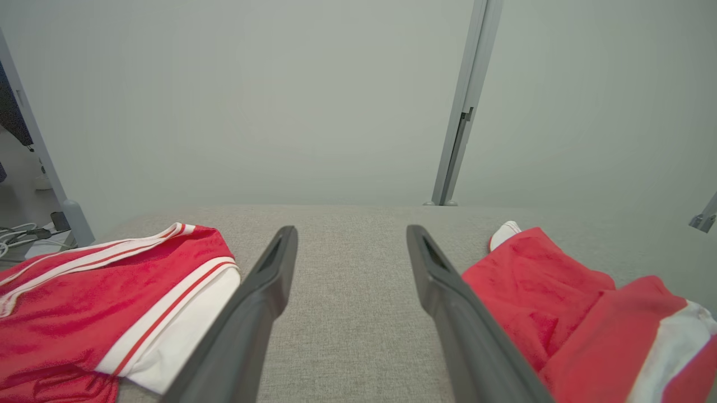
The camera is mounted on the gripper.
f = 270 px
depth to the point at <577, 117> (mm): 727
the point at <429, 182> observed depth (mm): 765
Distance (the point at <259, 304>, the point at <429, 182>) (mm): 736
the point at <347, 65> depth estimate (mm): 595
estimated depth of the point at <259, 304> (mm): 71
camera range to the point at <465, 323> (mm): 65
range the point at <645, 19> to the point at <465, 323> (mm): 1002
